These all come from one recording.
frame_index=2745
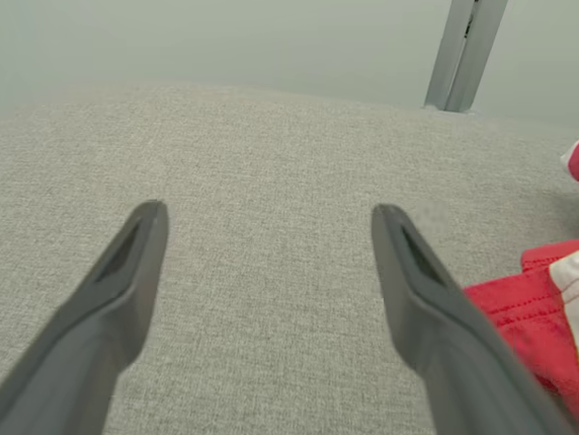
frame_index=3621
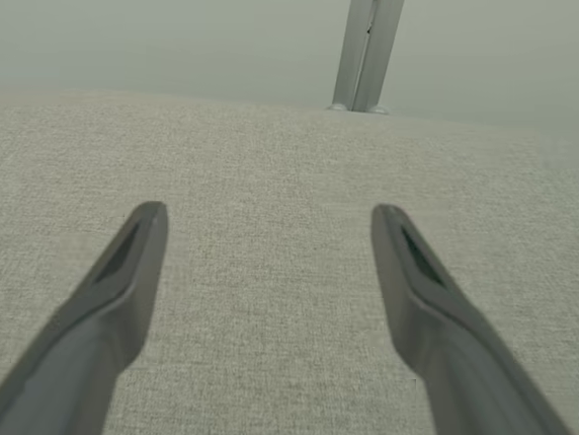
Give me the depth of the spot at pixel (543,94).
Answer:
0.793 m
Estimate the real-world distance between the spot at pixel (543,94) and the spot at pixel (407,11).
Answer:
0.268 m
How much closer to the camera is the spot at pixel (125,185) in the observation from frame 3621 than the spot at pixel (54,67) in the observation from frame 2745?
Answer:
0.462 m
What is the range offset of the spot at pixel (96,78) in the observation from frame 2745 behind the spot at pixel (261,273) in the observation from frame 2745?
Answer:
0.510 m
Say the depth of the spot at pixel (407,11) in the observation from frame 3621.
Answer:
0.701 m
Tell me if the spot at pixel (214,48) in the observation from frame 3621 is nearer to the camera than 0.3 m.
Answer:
nope
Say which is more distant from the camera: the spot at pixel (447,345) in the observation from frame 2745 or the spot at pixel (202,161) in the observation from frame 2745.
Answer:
the spot at pixel (202,161) in the observation from frame 2745
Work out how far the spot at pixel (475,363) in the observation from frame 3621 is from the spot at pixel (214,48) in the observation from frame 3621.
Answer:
0.704 m
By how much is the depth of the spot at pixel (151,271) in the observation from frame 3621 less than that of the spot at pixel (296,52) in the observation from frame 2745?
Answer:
0.650 m
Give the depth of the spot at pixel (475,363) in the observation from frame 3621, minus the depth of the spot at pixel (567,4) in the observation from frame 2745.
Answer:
-0.614 m
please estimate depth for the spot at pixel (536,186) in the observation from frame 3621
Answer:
0.362 m
